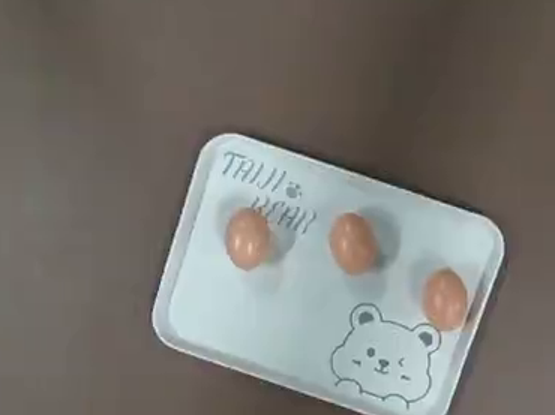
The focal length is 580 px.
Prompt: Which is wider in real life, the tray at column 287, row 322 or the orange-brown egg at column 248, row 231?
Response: the tray

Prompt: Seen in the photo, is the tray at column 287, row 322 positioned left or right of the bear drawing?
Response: left

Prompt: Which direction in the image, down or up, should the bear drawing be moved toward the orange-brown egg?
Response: up

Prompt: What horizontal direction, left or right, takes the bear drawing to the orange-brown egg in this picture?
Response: left

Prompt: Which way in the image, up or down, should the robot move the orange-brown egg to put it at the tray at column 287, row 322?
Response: down

